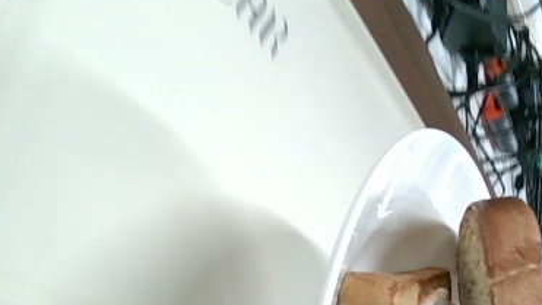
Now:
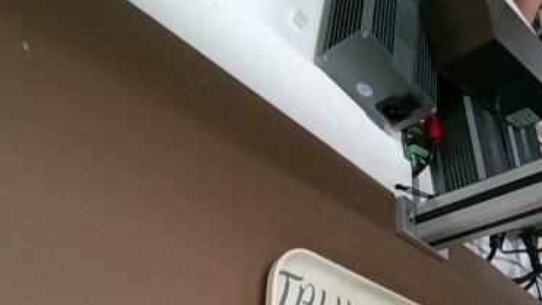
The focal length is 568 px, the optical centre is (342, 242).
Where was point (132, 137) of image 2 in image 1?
out of view
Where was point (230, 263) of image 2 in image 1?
out of view
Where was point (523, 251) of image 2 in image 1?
[461, 70]
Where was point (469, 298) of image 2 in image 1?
[397, 59]
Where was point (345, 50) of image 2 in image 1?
out of view
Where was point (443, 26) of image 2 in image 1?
out of view
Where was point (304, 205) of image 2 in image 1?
out of view
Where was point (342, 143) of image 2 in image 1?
out of view
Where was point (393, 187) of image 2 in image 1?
out of view
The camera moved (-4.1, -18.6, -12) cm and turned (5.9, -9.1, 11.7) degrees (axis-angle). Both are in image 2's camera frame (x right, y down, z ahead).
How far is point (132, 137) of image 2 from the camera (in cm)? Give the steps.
Match in image 1: out of view, so can't triangulate
Depth ≈ 33.4 cm
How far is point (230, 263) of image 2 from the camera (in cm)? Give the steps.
Match in image 1: out of view, so can't triangulate
Depth ≈ 36.5 cm
